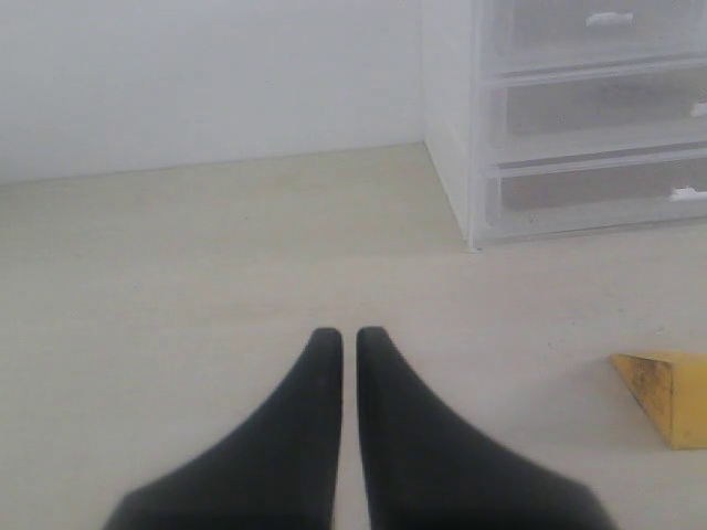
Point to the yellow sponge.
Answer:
(668,393)

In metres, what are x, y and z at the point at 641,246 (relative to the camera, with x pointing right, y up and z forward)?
(0.242, -0.005, 0.458)

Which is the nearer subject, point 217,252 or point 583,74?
point 583,74

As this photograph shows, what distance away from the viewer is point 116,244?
539mm

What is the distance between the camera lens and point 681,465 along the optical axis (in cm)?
29.0

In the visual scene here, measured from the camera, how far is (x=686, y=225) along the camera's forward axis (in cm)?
47.3

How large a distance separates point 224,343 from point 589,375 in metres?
0.250

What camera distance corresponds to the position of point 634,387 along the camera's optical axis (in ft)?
1.073

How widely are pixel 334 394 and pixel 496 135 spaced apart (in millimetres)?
370

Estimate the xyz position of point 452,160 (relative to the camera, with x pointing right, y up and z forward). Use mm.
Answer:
(93, 74, 503)

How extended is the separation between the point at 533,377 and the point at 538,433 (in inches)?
1.70

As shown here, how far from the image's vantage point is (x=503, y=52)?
15.38 inches

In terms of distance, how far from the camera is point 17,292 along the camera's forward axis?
1.589 feet

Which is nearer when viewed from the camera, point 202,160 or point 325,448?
point 325,448

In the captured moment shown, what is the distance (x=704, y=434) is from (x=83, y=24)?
651mm

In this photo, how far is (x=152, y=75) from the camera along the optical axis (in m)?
0.618

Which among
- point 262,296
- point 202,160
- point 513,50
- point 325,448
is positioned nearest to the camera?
point 325,448

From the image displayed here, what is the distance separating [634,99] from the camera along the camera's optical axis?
41.1 centimetres
